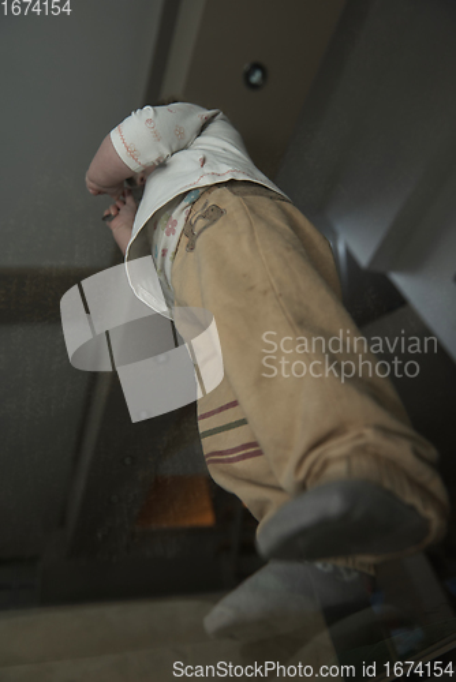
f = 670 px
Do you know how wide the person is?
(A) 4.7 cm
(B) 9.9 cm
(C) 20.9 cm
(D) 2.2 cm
C
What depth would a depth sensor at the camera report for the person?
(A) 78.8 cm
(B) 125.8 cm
A
